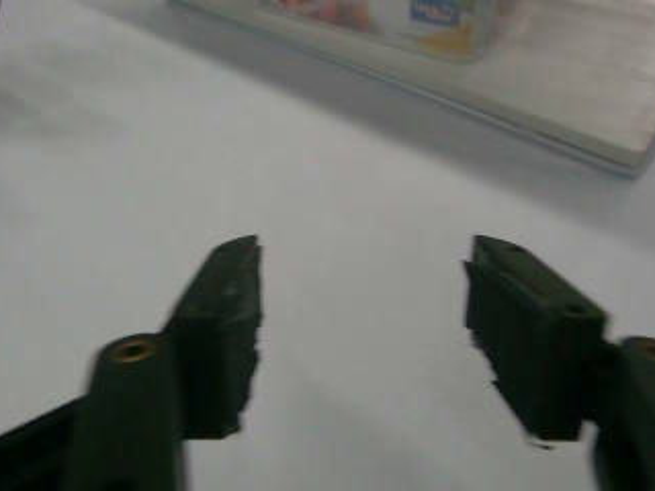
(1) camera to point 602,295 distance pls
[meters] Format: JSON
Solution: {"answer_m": 0.190}
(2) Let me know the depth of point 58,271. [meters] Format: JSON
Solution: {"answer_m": 0.222}
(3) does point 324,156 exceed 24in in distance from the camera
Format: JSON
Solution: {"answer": false}
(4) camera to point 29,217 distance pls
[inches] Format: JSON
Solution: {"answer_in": 9.7}
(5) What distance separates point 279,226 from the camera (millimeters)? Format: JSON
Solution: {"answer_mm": 228}
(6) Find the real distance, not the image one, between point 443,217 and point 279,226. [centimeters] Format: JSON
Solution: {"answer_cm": 8.3}
